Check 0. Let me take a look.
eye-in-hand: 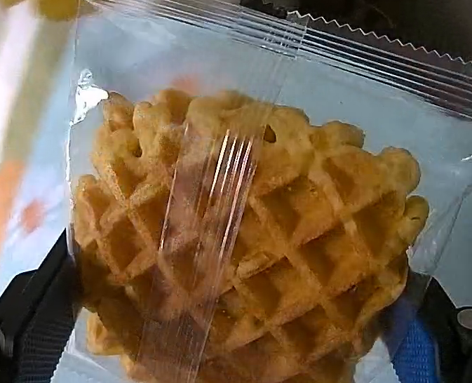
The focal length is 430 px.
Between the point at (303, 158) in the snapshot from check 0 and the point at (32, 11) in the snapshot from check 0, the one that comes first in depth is the point at (303, 158) in the snapshot from check 0.
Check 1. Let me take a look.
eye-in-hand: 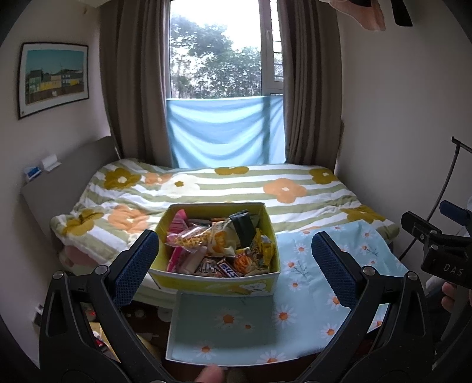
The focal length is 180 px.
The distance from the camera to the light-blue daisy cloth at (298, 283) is 40.1 centimeters.
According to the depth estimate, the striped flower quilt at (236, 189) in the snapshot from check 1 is 118.8 centimeters from the camera.
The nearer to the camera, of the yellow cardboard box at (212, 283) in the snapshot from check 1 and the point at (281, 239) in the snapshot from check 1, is the yellow cardboard box at (212, 283) in the snapshot from check 1.
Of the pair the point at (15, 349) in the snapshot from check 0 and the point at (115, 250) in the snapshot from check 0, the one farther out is the point at (115, 250) in the snapshot from check 0.
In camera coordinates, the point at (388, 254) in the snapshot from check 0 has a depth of 8.8 centimeters.
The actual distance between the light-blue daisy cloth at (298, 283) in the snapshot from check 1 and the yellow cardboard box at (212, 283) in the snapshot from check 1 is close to 23.0 centimeters.
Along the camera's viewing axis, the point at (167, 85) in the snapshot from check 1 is 141.6 centimeters out.
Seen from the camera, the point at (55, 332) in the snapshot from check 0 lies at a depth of 9.4 centimeters.
